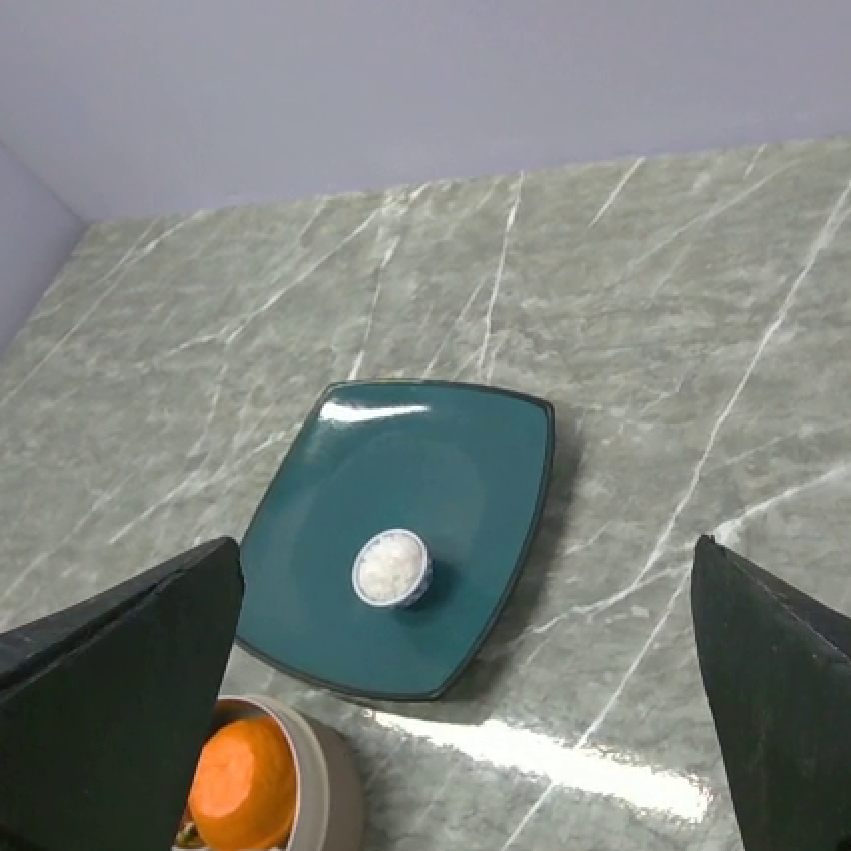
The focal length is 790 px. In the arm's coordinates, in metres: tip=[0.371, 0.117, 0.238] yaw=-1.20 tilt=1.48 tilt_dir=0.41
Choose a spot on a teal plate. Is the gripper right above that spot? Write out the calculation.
Teal plate: at (441, 459)
Spot straight below the gripper: (714, 793)
Error right in the image ≈ -0.123 m
Error up in the image ≈ 0.187 m
Image right, in the arm's axes = (cos(yaw), sin(yaw)) = (cos(-1.20), sin(-1.20)) = (0.362, -0.932)
Image up, in the arm's axes = (-sin(yaw), cos(yaw)) = (0.932, 0.362)
Move = error right * image right + error up * image up = -0.123 * (0.362, -0.932) + 0.187 * (0.932, 0.362) = (0.130, 0.182) m
Target = tip + move = (0.371, 0.117) + (0.130, 0.182) = (0.501, 0.299) m
Length of the move = sqrt(0.130^2 + 0.182^2) = 0.224 m
Lined up (within 0.02 m)? 0.224 >= 0.02, so no
